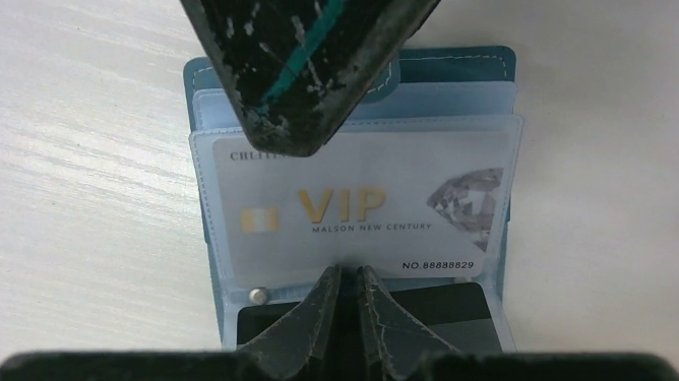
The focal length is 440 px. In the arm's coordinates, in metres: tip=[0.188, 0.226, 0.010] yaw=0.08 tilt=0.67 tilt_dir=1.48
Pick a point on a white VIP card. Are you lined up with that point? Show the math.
White VIP card: at (391, 202)
Spot straight below the gripper: (347, 273)
Offset right in the picture ~ 0.012 m
Offset up in the picture ~ 0.026 m
Picture right, in the arm's axes = (cos(yaw), sin(yaw)) = (cos(0.08), sin(0.08)) = (0.997, 0.080)
Picture up, in the arm's axes = (-sin(yaw), cos(yaw)) = (-0.080, 0.997)
Move = offset right * picture right + offset up * picture up = 0.012 * (0.997, 0.080) + 0.026 * (-0.080, 0.997) = (0.010, 0.027) m
Target = tip + move = (0.188, 0.226) + (0.010, 0.027) = (0.198, 0.253) m
Length of the move = sqrt(0.010**2 + 0.027**2) = 0.029 m
Lined up (within 0.02 m)? 0.029 >= 0.02, so no
